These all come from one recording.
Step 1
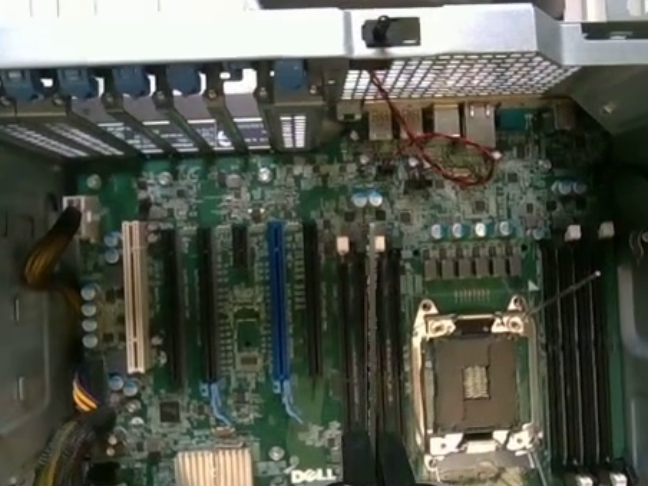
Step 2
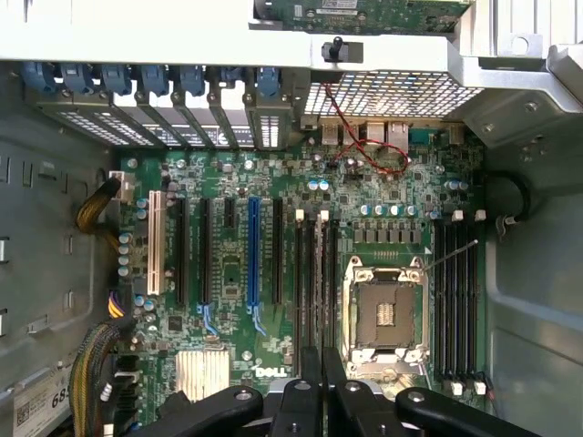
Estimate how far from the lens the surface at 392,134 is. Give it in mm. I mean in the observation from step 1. Approximately 331 millimetres.
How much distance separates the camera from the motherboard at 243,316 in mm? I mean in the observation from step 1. That's 334 millimetres.
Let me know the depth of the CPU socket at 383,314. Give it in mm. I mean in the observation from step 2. Roughly 315 millimetres.
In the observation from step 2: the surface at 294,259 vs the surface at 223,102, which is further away The surface at 294,259 is the farther one.
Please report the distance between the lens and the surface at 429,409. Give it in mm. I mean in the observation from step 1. About 338 millimetres from the camera.
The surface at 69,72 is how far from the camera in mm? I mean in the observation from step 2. The camera is 185 millimetres from the surface at 69,72.
